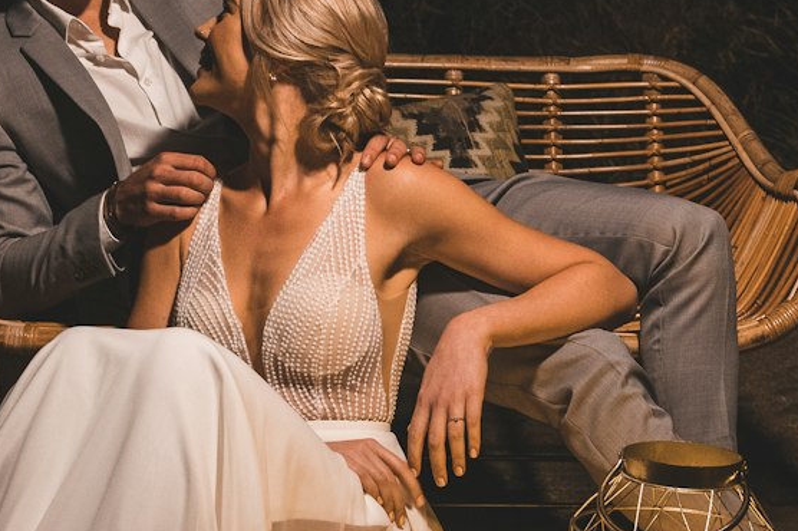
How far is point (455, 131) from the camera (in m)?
3.879
